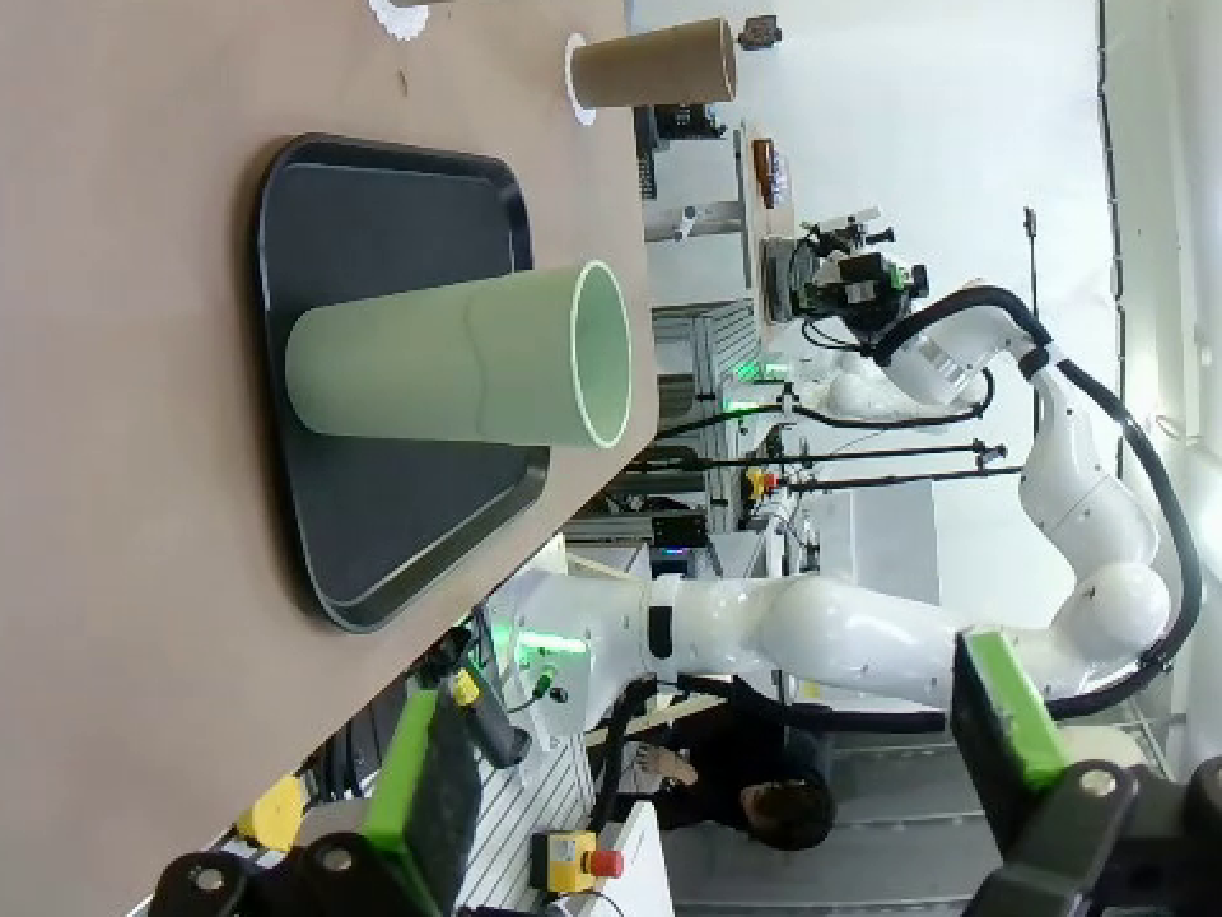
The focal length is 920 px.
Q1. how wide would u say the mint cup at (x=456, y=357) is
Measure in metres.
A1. around 0.071 m

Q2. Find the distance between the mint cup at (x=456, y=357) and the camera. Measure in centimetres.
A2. around 39.3 cm

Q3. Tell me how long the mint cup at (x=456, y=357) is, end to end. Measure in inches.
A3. around 6.9 in

